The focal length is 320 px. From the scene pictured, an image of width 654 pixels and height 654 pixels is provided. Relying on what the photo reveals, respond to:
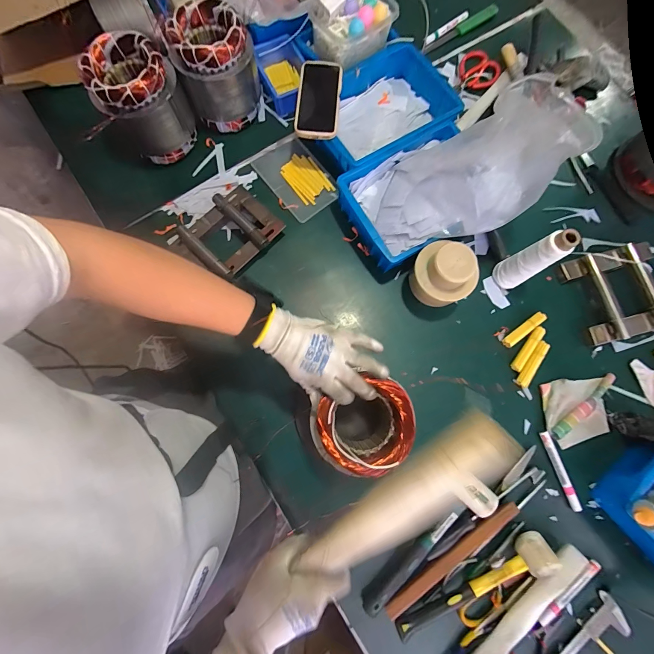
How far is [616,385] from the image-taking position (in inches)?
24.46

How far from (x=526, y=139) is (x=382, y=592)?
0.732 metres

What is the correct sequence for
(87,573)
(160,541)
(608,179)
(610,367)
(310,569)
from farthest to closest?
(608,179) → (610,367) → (310,569) → (160,541) → (87,573)

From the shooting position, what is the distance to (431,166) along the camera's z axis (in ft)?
1.925

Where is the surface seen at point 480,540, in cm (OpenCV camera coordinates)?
(26.5, 36.9, 54.6)

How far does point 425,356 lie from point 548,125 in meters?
0.402

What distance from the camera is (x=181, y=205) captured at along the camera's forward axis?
2.157ft

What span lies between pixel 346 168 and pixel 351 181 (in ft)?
0.085

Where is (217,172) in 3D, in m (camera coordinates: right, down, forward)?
(-0.238, -0.337, 0.687)

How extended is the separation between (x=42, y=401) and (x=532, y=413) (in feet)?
2.337

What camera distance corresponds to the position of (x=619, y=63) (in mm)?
1729

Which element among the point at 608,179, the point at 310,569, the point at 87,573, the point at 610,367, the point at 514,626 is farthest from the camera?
the point at 608,179

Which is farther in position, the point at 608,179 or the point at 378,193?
the point at 608,179

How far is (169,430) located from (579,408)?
0.695 meters

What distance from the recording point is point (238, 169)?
0.684 m

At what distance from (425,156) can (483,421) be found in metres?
0.521

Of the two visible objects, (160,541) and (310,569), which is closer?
(160,541)

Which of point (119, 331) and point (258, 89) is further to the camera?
point (119, 331)

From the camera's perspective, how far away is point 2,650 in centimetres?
13.9

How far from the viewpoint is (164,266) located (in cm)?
31.8

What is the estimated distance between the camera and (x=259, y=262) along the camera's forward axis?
0.649 metres

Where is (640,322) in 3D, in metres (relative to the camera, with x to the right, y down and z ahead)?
(0.631, -0.009, 0.634)

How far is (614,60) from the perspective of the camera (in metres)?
1.743
